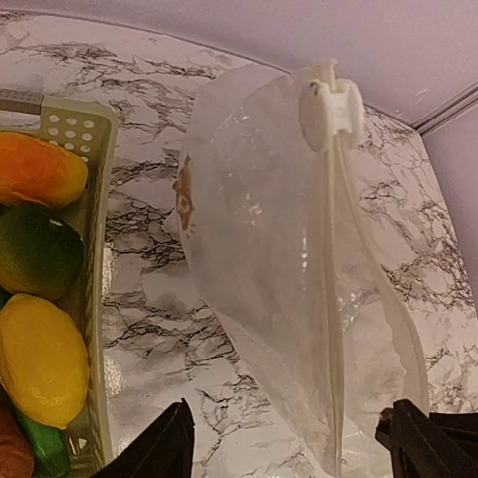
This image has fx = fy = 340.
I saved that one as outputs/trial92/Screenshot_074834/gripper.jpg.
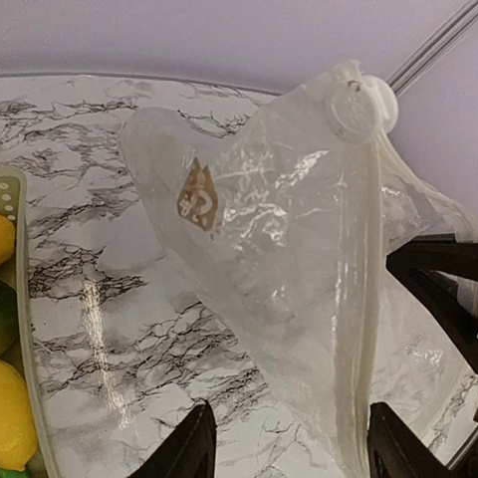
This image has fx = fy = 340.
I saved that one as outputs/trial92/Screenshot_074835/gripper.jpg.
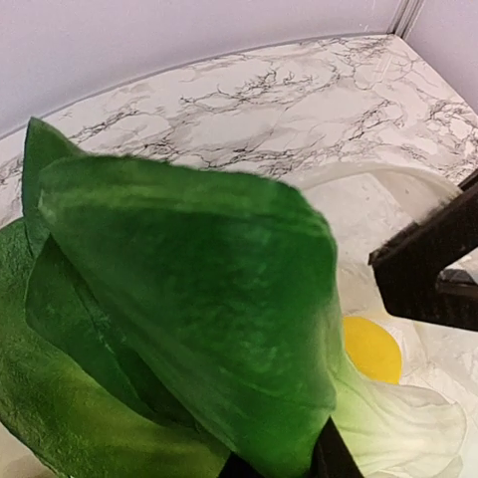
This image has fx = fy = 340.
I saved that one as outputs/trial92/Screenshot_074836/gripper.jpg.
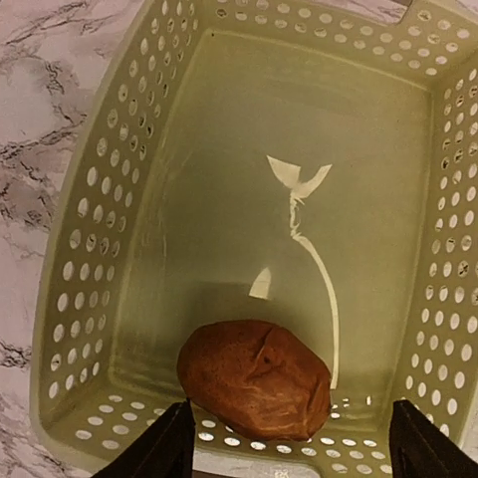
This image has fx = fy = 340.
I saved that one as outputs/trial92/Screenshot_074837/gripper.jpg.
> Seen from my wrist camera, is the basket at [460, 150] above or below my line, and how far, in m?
0.06 m up.
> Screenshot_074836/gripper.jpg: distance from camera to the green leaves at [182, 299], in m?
0.07 m.
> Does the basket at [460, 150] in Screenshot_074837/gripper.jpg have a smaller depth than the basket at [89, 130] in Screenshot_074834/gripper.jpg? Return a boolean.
True
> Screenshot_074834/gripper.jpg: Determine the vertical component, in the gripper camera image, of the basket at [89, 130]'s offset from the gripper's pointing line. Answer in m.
0.08 m up.
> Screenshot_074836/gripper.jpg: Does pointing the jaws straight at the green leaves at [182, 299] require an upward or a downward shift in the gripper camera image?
Up.
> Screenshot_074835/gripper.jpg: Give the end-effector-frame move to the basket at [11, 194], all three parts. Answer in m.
0.24 m left / 0.04 m up / 0.15 m forward.
